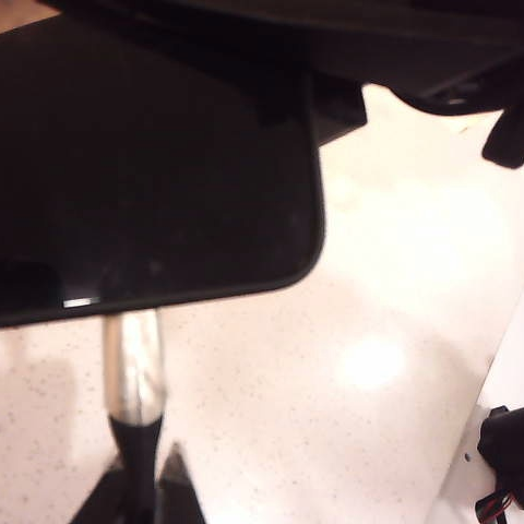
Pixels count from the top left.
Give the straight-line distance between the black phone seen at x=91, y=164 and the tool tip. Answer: 0.057 m.
